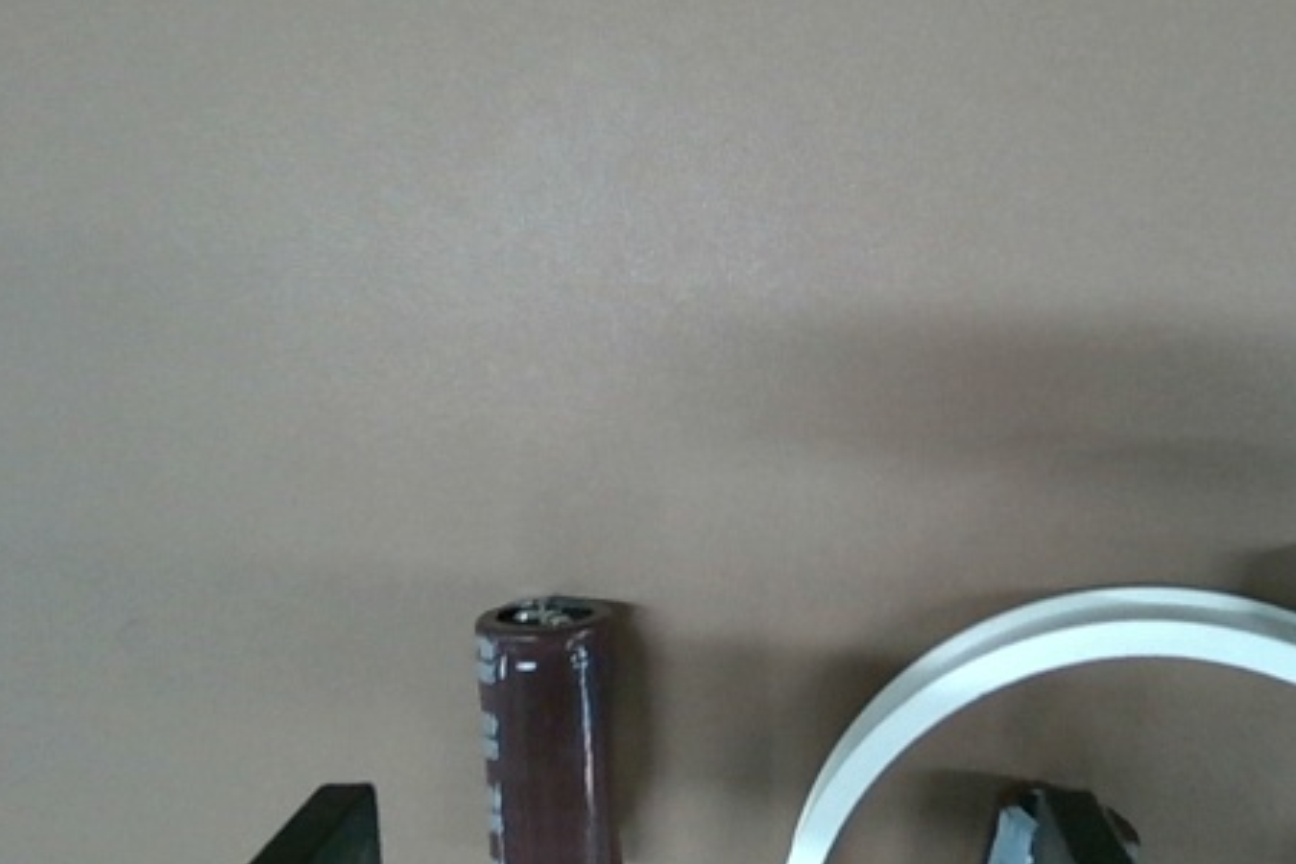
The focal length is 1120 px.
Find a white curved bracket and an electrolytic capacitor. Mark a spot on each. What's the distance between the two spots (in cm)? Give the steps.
White curved bracket: pixel (989, 655), depth ≈ 22.6 cm
Electrolytic capacitor: pixel (554, 750), depth ≈ 23.7 cm
Difference across the image ≈ 9.3 cm
Depth difference = 23.7 - 22.6 = 1.1 cm
Total distance = √(difference across the image² + depth difference²) = √(9.3² + 1.1²) = 9.4 cm
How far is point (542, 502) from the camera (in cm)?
25.9
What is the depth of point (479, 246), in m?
0.256
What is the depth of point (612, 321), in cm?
25.4
